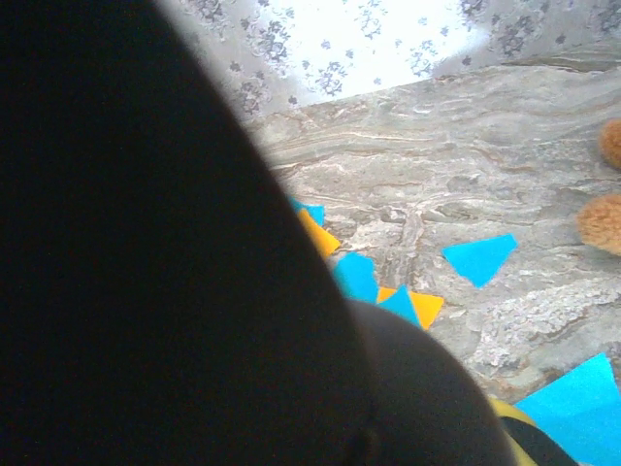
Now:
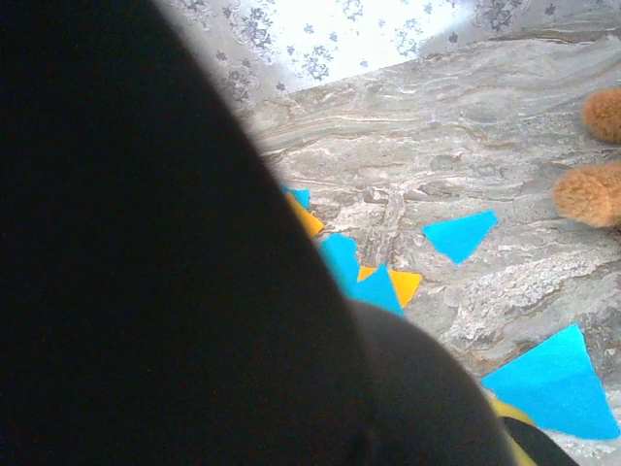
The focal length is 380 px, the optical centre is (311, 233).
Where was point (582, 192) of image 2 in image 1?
[608, 221]
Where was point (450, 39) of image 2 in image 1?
[464, 62]
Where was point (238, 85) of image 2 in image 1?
[249, 97]
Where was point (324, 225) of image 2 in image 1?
[340, 243]
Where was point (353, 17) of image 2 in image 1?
[371, 36]
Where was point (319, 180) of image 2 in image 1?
[334, 196]
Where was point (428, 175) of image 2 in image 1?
[445, 196]
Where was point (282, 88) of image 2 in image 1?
[294, 102]
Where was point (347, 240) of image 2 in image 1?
[365, 259]
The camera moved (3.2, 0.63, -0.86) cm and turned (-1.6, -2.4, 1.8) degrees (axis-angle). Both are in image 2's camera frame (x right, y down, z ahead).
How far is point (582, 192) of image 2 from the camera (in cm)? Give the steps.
Same point in image 1: (608, 221)
Lens distortion: small
Corrected for the turn = (608, 221) rotated by (1.6, 2.4, -1.8) degrees = (634, 200)
Shift in x = 634 − 582 = 52 px
Pixels from centre = 634 − 311 = 323 px
Depth = (focal length × move right − pixels from centre × move ahead) ÷ shift = (380 × 3.2 − 323 × (-0.86)) ÷ 52 = (1216 − (-277.78)) ÷ 52 = 1493.78 ÷ 52 = 28.7 cm
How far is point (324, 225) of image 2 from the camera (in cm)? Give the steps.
Same point in image 1: (340, 243)
Lens distortion: small
Corrected for the turn = (340, 243) rotated by (1.6, 2.4, -1.8) degrees = (356, 231)
Shift in x = 356 − 324 = 32 px
Pixels from centre = 356 − 311 = 45 px
Depth = (focal length × move right − pixels from centre × move ahead) ÷ shift = (380 × 3.2 − 45 × (-0.86)) ÷ 32 = (1216 − (-38.7)) ÷ 32 = 1254.7 ÷ 32 = 39.2 cm
